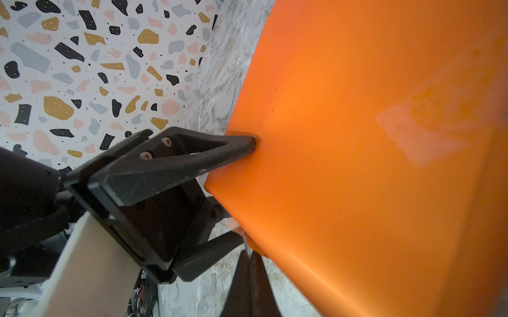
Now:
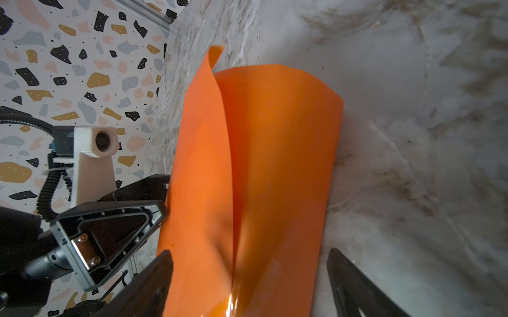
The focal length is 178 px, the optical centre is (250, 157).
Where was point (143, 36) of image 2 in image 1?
[197, 2]
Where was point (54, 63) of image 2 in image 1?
[113, 11]
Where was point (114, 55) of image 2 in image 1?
[167, 16]
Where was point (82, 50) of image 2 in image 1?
[140, 4]
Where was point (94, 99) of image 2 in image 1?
[141, 55]
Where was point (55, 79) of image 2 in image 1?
[110, 27]
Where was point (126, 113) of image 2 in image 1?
[167, 76]
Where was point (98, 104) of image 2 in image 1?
[143, 60]
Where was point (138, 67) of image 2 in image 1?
[186, 33]
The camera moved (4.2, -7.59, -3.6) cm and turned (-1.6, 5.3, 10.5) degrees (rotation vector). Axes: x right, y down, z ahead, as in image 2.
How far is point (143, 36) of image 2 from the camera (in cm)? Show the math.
Same point in image 1: (197, 2)
Lens distortion: small, but non-square pixels can throw off triangulation
Depth ≈ 60.4 cm
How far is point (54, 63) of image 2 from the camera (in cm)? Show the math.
Same point in image 1: (113, 11)
Lens distortion: small, but non-square pixels can throw off triangulation
Depth ≈ 49.4 cm
